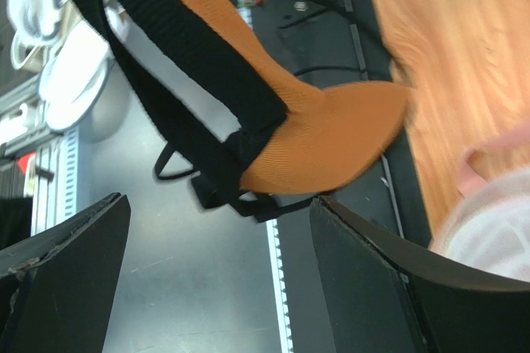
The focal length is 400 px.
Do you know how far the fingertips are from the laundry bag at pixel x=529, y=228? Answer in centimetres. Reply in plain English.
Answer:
The gap is 27.3 cm.
